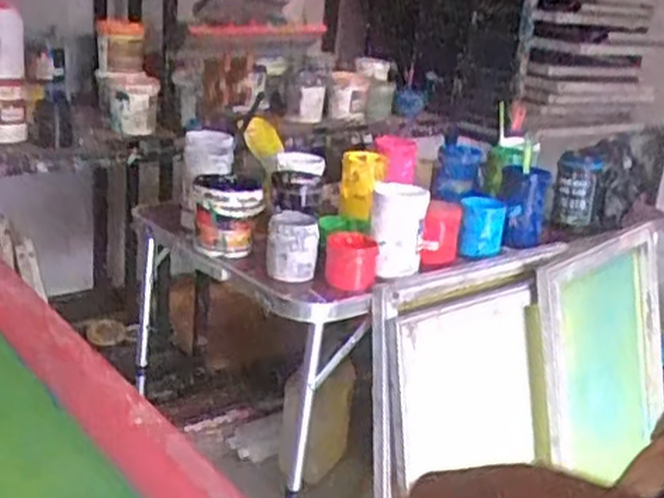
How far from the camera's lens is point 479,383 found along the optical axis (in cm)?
161.4

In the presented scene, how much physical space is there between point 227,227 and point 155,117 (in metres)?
0.89

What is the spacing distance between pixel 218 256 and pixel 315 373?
0.28 metres

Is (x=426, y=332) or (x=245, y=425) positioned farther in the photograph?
(x=245, y=425)

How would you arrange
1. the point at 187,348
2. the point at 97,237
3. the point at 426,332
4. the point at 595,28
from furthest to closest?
the point at 595,28 > the point at 187,348 > the point at 97,237 > the point at 426,332

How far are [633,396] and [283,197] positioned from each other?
37.83 inches

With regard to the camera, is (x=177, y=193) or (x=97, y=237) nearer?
(x=177, y=193)

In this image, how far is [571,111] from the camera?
247.5 cm

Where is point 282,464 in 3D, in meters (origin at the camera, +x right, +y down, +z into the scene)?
(-0.128, 0.555, 2.084)

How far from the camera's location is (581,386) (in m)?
1.65

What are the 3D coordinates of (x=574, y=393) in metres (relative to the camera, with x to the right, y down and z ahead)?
(0.481, 0.286, 1.640)

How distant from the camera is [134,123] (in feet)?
7.42

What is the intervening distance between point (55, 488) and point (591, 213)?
1585 mm

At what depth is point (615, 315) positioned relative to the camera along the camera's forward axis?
178.8 centimetres

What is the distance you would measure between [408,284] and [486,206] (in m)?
0.27

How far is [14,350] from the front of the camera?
0.47 m

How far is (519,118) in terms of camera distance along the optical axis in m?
2.27

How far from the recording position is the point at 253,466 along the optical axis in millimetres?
2055

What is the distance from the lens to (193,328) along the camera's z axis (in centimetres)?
185.4

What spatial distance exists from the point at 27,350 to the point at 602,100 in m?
2.33

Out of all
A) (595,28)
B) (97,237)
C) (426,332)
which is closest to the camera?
(426,332)

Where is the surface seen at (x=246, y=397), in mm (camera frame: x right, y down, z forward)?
(-222, 388, 2116)
